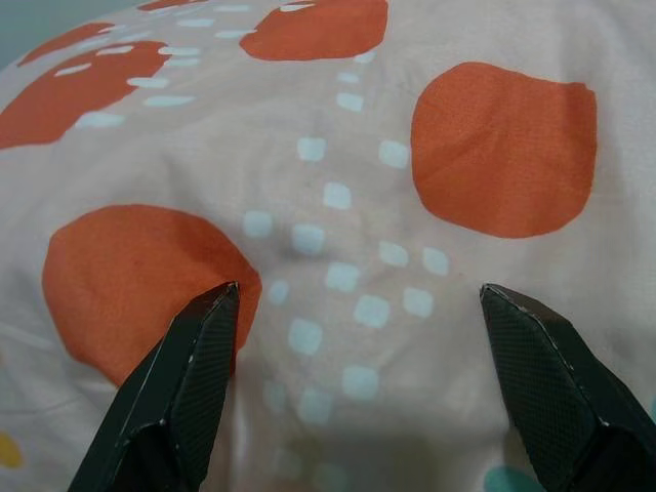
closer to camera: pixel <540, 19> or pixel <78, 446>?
pixel <78, 446>

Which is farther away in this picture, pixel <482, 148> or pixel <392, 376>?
pixel <482, 148>

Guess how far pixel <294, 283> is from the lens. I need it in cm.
10.5

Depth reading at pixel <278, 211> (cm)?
10.7

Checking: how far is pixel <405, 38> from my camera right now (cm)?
14.6

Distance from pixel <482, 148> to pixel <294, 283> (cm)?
6.8

